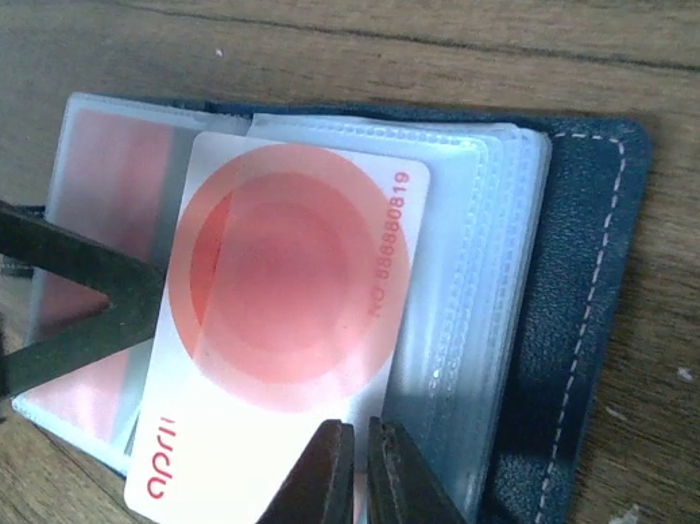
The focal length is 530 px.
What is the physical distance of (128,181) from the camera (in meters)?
0.14

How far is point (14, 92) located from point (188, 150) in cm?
12.1

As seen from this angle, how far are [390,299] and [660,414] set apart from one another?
4.7 centimetres

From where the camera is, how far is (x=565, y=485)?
87 mm

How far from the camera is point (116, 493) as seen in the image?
5.86 inches

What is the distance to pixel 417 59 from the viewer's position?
11.1 centimetres

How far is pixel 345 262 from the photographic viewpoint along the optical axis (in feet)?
0.32

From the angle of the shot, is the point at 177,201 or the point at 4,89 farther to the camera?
the point at 4,89

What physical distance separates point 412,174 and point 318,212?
0.74 inches

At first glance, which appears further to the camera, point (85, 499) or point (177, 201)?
point (85, 499)

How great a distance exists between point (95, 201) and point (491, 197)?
0.11m

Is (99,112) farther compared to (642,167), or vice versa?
(99,112)

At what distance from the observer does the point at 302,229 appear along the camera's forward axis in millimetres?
100

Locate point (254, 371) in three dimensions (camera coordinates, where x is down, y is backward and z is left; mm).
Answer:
(22, -104, 19)

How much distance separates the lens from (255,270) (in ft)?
0.34

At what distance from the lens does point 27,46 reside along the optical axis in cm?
19.6

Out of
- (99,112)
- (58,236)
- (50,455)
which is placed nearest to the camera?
(58,236)

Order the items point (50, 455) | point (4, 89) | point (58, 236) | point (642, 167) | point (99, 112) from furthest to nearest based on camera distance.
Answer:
point (4, 89) > point (50, 455) > point (99, 112) > point (58, 236) > point (642, 167)

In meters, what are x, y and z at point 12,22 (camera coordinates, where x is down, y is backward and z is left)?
(-0.094, -0.204, 0.131)

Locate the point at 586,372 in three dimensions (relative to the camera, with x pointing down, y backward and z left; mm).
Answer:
(18, -86, -39)

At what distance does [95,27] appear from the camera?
0.17m

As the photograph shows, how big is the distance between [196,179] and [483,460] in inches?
3.13

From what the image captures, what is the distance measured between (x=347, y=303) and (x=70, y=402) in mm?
95
